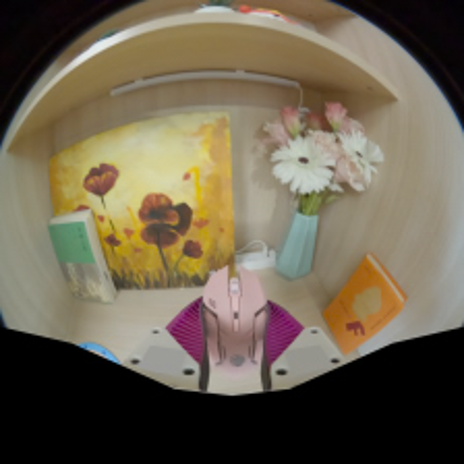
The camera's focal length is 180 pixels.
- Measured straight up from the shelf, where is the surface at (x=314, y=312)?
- 0.0cm
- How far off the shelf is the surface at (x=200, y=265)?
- 7.2cm
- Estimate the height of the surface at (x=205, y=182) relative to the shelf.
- 25.8cm
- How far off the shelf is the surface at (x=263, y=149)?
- 31.0cm
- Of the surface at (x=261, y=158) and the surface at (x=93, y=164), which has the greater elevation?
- The surface at (x=93, y=164)
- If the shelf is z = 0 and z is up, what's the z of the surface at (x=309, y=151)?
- 33.6cm
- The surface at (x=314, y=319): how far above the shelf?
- 0.0cm
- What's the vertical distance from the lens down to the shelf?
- 37.9cm
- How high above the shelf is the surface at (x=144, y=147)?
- 33.9cm
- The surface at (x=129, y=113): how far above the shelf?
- 42.4cm
